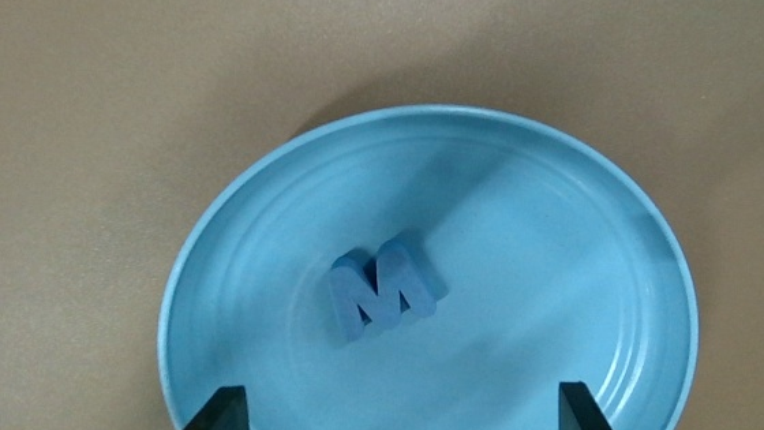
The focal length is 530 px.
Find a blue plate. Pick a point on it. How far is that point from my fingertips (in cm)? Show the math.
Where the fingertips would meet: pixel (404, 391), depth ≈ 16.4 cm
Blue plate: pixel (419, 421), depth ≈ 22.5 cm
Forward = object depth - fingertip depth = 22.5 - 16.4 = 6.1 cm
Right of the fingertips ≈ 0.2 cm
Down from the fingertips ≈ 3.5 cm
Distance = √(forward² + right² + down²) = √(6.1² + 0.2² + 3.5²) = 7.0 cm
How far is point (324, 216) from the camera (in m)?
0.196
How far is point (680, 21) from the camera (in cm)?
18.6
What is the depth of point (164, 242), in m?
0.200
